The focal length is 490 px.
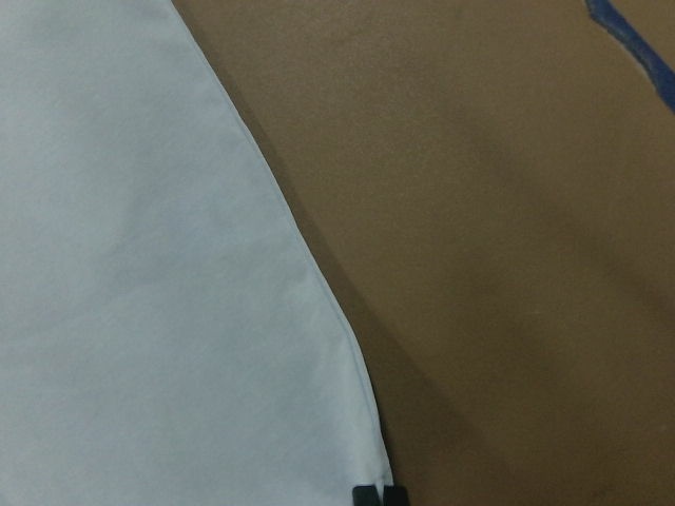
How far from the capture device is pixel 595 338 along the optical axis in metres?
0.174

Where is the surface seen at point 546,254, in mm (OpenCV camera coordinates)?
(78, 1, 183)

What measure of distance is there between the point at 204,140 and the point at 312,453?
0.458 ft

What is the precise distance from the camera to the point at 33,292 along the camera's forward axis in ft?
0.712

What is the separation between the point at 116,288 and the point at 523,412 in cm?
17.1

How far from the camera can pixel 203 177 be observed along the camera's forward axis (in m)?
0.214

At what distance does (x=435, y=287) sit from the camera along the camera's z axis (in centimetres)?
18.8

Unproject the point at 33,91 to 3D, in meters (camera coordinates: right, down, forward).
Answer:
(-0.151, -0.079, 0.240)

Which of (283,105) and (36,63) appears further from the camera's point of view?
(36,63)

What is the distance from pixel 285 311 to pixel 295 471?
0.197ft

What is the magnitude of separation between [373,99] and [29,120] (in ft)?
0.552

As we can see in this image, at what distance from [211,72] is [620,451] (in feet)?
0.735

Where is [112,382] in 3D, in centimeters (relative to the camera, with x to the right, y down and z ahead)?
(-9.4, 5.4, 20.2)

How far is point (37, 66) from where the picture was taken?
0.243 m

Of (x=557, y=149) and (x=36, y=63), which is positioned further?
(x=36, y=63)

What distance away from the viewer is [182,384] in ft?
0.646

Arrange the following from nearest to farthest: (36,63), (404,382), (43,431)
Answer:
(404,382)
(43,431)
(36,63)

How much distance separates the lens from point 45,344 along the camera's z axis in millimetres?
211

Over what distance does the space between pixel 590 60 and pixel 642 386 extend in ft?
0.413

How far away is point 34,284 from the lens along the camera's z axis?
0.714 ft

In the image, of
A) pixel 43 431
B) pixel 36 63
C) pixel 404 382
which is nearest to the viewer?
pixel 404 382

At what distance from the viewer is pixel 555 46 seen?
0.198 meters

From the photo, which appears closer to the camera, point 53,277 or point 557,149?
point 557,149
